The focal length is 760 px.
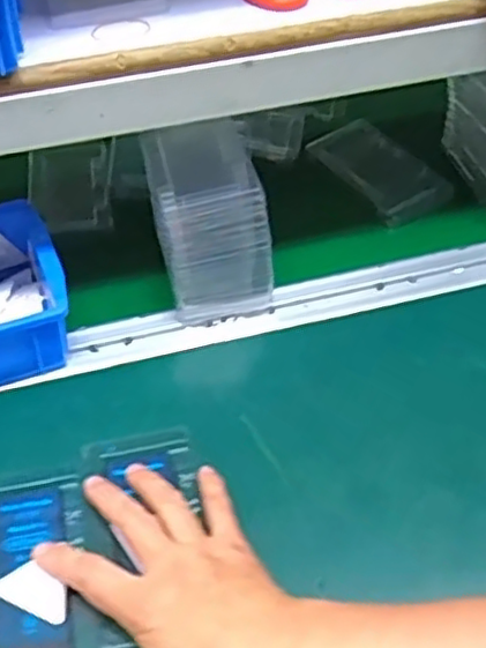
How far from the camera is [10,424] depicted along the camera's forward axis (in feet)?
1.667

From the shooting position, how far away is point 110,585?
1.391 ft

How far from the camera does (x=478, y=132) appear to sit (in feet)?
2.144

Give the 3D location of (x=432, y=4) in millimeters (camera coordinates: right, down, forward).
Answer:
(120, -205, 475)

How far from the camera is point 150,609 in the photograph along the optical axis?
41.2 cm

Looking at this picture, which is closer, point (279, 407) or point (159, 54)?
point (159, 54)

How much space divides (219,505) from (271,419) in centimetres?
8.2

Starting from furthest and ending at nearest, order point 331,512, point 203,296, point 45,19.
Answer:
point 203,296
point 331,512
point 45,19

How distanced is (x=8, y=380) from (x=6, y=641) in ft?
0.576

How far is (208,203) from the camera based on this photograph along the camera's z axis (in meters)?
0.517

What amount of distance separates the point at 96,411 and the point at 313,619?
0.203 metres

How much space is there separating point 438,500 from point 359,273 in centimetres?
19.0

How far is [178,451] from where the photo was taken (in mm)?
510

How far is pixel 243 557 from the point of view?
0.440m

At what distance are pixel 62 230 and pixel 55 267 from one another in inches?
4.12

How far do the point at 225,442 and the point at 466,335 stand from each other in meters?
0.207

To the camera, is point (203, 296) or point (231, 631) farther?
point (203, 296)

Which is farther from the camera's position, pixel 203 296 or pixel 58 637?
pixel 203 296

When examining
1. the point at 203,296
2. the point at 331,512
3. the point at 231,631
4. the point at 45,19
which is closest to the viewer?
the point at 231,631

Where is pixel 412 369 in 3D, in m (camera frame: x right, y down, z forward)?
(0.120, 0.030, 0.567)

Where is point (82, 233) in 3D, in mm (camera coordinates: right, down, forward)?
(-140, -79, 638)

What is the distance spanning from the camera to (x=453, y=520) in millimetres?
514

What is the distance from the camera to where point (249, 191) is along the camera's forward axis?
1.695 feet
